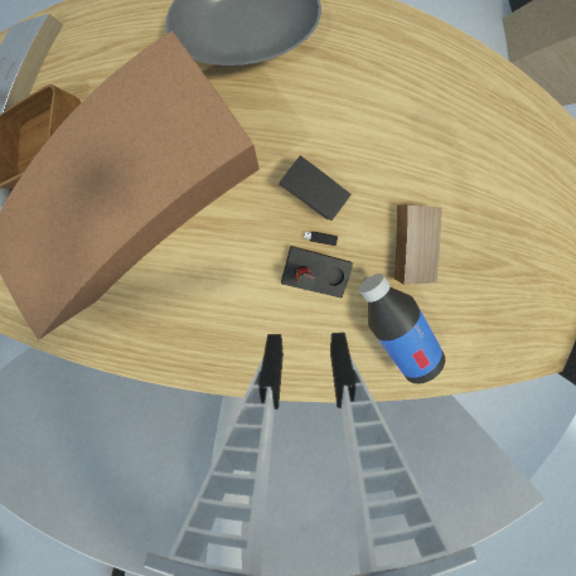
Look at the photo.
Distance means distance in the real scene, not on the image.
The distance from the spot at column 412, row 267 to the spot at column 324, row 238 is 4.0 inches.
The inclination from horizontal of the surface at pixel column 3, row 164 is 90°.
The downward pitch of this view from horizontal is 73°.
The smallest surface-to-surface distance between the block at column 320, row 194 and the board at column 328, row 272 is 1.4 inches.
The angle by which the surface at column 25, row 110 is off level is 90°.
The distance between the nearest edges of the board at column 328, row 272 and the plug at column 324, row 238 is 0.4 inches.
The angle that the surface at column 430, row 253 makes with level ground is 0°.
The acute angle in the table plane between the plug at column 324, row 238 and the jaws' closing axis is 12°.
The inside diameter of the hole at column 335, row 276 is 0.8 inches.
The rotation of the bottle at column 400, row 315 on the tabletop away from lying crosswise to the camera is 52°.
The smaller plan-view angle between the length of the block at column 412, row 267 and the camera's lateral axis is 88°.
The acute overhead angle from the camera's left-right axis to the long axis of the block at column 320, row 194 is 35°.
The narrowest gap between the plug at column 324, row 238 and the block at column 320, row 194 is 0.6 inches.
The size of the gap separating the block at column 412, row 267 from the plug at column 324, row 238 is 2.8 inches.
